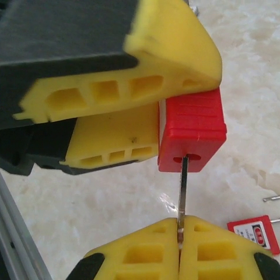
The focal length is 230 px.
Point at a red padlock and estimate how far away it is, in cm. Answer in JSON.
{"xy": [192, 131], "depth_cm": 7.5}
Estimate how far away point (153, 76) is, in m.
0.072
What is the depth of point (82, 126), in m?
0.105
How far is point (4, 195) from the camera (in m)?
0.411
